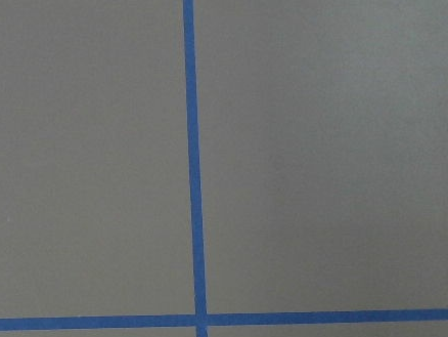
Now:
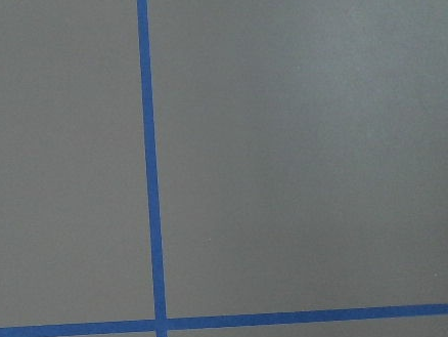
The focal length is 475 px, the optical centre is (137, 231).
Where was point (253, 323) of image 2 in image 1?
[295, 321]
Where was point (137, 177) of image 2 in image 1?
[179, 171]
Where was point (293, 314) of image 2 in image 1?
[336, 314]
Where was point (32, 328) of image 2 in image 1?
[71, 319]
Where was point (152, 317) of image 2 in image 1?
[193, 312]
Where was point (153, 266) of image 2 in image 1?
[194, 261]
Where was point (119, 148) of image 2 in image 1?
[161, 140]
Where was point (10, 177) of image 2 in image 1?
[53, 168]
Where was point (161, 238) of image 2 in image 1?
[202, 232]
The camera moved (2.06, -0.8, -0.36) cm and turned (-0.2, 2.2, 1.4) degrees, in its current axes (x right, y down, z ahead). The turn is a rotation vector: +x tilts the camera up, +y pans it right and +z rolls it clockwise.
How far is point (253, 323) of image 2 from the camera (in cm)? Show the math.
In image 1: (295, 321)
Lens distortion: small
Without the rotation = (295, 321) rotated by (0.2, -2.2, -1.4) degrees = (277, 315)
Disparity in x = 277 - 253 = 24 px
Pixels from centre = 277 - 137 = 140 px
Depth = (focal length * move right - pixels from centre * move ahead) / disparity = (475 * 2.06 - 140 * (-0.36)) / 24 = (978.5 - (-50.4)) / 24 = 1028.9 / 24 = 42.9 cm
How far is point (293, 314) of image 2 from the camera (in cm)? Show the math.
In image 1: (336, 314)
Lens distortion: small
Without the rotation = (336, 314) rotated by (0.2, -2.2, -1.4) degrees = (317, 306)
Disparity in x = 317 - 293 = 24 px
Pixels from centre = 317 - 137 = 180 px
Depth = (focal length * move right - pixels from centre * move ahead) / disparity = (475 * 2.06 - 180 * (-0.36)) / 24 = (978.5 - (-64.8)) / 24 = 1043.3 / 24 = 43.5 cm
